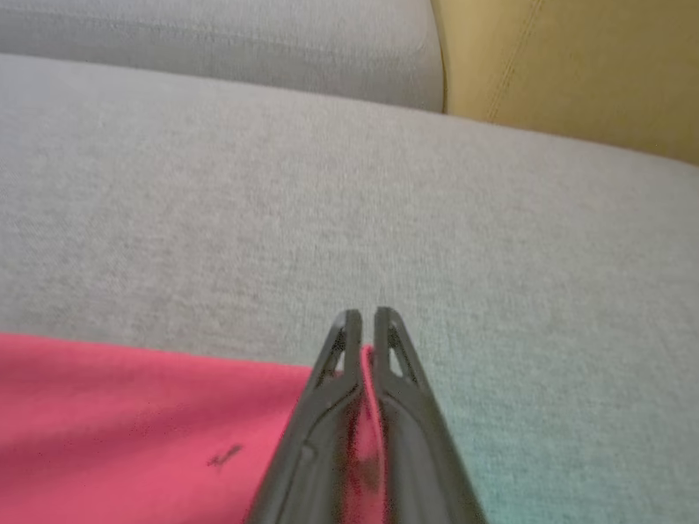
The garment at column 16, row 425 and the spot at pixel column 616, row 67: which is further from the camera?
Answer:
The spot at pixel column 616, row 67.
The spot at pixel column 18, row 264 and the spot at pixel column 667, row 221: which is further from the camera?
Answer:
The spot at pixel column 667, row 221.
The spot at pixel column 98, row 123 and the spot at pixel column 619, row 0: which is further from the camera?
Answer:
The spot at pixel column 619, row 0.
